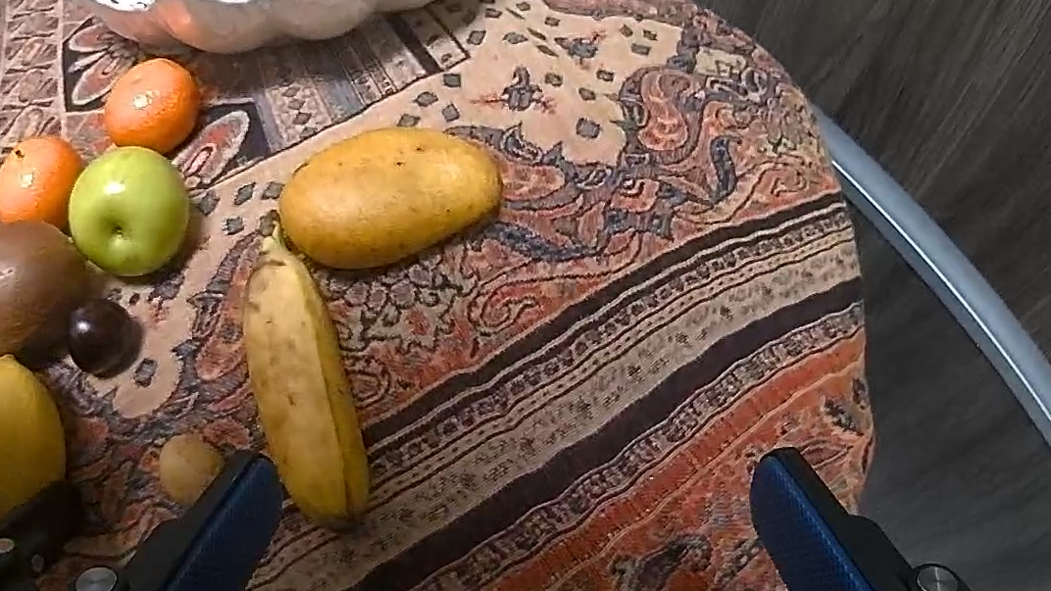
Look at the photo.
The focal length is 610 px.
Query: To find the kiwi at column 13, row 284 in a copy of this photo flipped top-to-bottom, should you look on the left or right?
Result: left
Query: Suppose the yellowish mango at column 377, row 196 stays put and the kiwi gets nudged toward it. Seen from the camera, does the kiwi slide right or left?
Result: right
